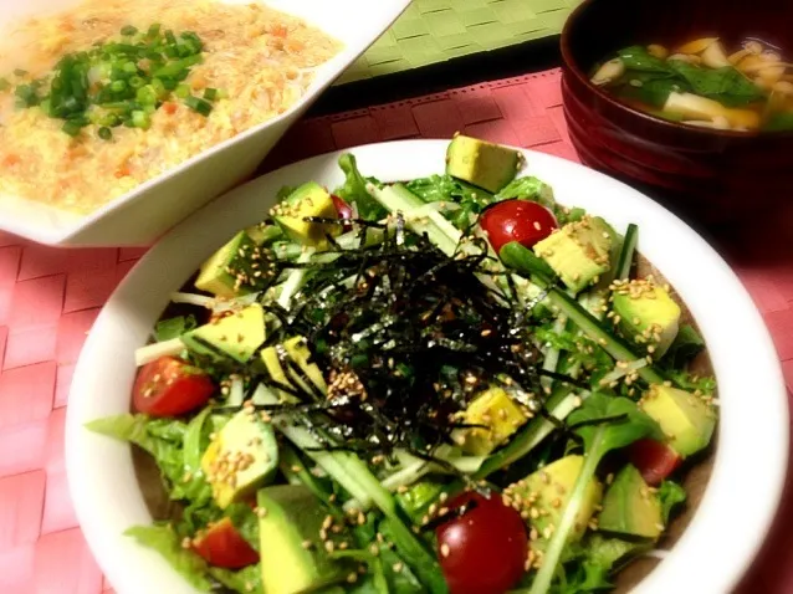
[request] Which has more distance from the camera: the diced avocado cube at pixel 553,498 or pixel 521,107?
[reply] Given pixel 521,107 and the diced avocado cube at pixel 553,498, the farther one from the lens is pixel 521,107.
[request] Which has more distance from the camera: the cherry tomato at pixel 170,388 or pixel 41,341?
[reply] Given pixel 41,341 and the cherry tomato at pixel 170,388, the farther one from the lens is pixel 41,341.
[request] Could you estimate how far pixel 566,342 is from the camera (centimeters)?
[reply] From the lens, pixel 566,342 is about 36.2 centimeters away.
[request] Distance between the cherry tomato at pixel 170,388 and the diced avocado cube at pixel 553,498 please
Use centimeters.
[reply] Measured point to point, the cherry tomato at pixel 170,388 and the diced avocado cube at pixel 553,498 are 11.6 centimeters apart.
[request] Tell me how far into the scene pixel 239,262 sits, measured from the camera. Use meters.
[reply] The camera sees pixel 239,262 at a depth of 0.384 meters.
